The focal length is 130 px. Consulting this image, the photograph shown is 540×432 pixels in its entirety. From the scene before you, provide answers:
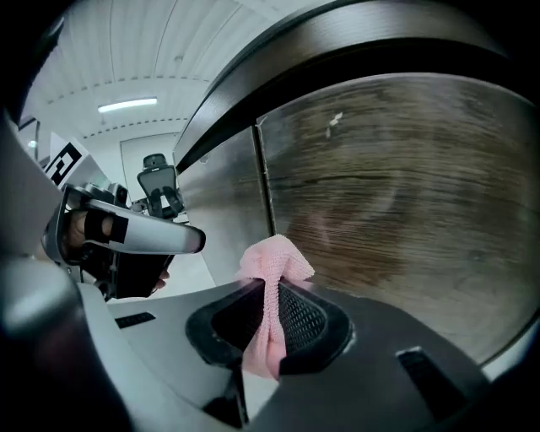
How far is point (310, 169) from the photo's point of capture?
0.092 m

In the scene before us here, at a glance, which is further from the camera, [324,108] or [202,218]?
[202,218]

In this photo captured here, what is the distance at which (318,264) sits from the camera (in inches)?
4.58

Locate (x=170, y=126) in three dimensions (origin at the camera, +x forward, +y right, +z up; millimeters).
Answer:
(2796, -3042, 2721)

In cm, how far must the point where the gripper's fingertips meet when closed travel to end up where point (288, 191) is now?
7.8

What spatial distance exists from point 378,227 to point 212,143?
232 mm

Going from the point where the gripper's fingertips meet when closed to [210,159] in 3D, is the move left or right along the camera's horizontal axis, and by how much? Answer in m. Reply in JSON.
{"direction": "left", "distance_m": 0.089}

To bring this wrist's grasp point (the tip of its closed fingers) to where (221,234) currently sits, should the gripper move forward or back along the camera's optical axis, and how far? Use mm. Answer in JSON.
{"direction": "forward", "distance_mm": 134}

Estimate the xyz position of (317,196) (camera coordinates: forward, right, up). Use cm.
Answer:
(9.6, 3.6, 1.5)

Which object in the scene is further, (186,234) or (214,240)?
(214,240)

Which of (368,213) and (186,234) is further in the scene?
(186,234)

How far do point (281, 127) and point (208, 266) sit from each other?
0.493 meters

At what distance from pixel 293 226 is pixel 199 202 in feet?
0.788

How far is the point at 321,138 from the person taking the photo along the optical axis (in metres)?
0.078

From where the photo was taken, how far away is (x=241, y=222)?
178 millimetres

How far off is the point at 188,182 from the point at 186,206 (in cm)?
12.0

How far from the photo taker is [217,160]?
169mm

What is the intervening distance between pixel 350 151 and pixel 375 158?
1.6cm

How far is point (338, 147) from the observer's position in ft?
0.241

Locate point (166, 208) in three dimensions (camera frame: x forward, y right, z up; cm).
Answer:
(143.2, -140.2, 9.3)

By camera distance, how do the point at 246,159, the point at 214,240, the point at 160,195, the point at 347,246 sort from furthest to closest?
the point at 160,195 → the point at 214,240 → the point at 246,159 → the point at 347,246

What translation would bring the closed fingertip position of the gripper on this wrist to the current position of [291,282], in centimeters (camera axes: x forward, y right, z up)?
(-1.4, 2.3, 0.1)

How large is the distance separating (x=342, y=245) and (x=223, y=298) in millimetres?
95

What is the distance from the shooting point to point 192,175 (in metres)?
0.250

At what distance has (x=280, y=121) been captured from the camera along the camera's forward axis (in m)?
0.093

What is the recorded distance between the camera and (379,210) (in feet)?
0.226

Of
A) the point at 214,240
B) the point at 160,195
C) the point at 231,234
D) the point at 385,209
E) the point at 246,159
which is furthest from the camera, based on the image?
the point at 160,195
